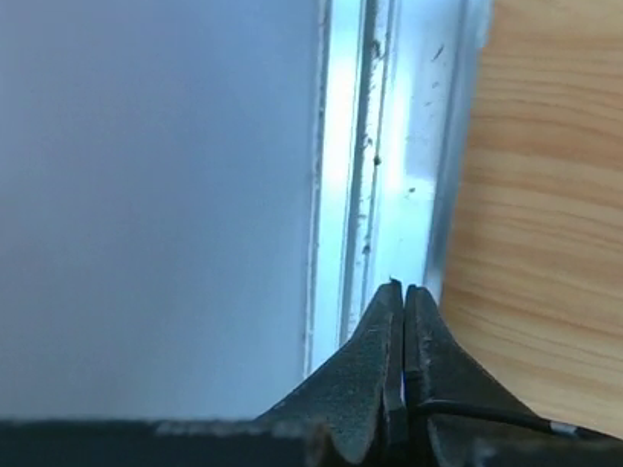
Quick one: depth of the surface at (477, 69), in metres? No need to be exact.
0.12 m.
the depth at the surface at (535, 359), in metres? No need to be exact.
0.14 m.
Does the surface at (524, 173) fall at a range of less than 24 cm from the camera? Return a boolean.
True
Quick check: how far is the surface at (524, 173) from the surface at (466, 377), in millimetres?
48 mm.
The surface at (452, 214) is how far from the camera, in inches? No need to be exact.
5 in.
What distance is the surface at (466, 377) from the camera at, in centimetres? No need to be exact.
9 cm.
